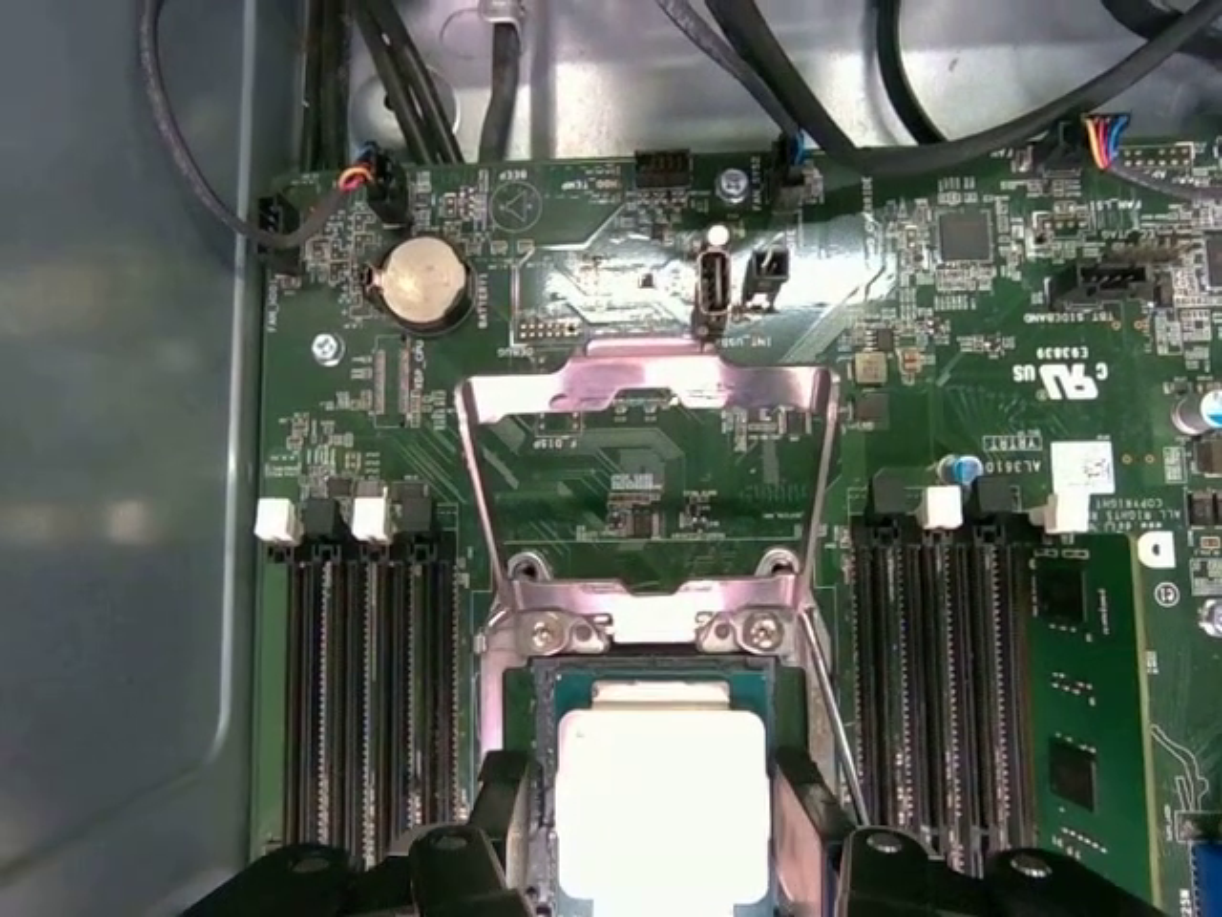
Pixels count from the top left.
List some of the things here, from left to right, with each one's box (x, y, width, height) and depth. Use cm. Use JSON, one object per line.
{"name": "green motherboard", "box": [252, 147, 970, 766], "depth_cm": 15.6}
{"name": "black memory slot", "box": [284, 560, 41, 282], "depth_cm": 16.8}
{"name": "black cable", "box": [298, 0, 27, 172], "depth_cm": 19.8}
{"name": "black cable", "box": [319, 0, 30, 170], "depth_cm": 19.8}
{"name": "black memory slot", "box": [334, 560, 35, 296], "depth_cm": 16.5}
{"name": "black cable", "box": [353, 0, 84, 164], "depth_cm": 19.0}
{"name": "black cable", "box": [361, 0, 103, 162], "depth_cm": 19.0}
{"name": "black memory slot", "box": [370, 560, 44, 298], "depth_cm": 16.7}
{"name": "black memory slot", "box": [411, 539, 47, 284], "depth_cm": 16.7}
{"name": "metal CPU socket bracket", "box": [456, 338, 405, 464], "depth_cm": 16.1}
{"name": "black cable", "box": [479, 23, 42, 139], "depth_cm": 19.6}
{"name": "black cable", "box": [655, 0, 145, 138], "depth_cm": 12.8}
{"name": "black cable", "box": [706, 0, 516, 178], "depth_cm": 15.6}
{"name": "black memory slot", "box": [853, 525, 42, 298], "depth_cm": 16.1}
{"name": "black cable", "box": [874, 0, 73, 145], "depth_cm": 17.9}
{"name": "black memory slot", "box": [899, 537, 44, 313], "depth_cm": 16.0}
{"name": "black memory slot", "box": [943, 537, 42, 338], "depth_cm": 15.6}
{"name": "black memory slot", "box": [991, 543, 44, 305], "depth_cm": 15.7}

